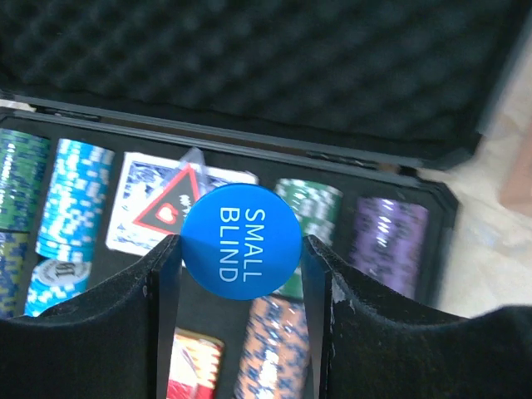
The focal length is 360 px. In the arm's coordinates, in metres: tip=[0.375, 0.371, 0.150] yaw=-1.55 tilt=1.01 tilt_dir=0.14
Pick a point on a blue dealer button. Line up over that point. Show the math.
Blue dealer button: at (240, 232)
Where the gripper would land: (242, 242)
Error right in the image ≈ 0.000 m
Error up in the image ≈ 0.004 m
Image right, in the arm's axes = (cos(yaw), sin(yaw)) = (cos(-1.55), sin(-1.55)) = (0.021, -1.000)
Image up, in the arm's axes = (-sin(yaw), cos(yaw)) = (1.000, 0.021)
Move = error right × image right + error up × image up = 0.000 × (0.021, -1.000) + 0.004 × (1.000, 0.021) = (0.004, 0.000) m
New position = tip + move = (0.375, 0.371) + (0.004, 0.000) = (0.379, 0.371) m
Distance to move = √(0.004² + 0.000²) = 0.004 m
Already lined up (within 0.02 m)? 0.004 < 0.02, so yes
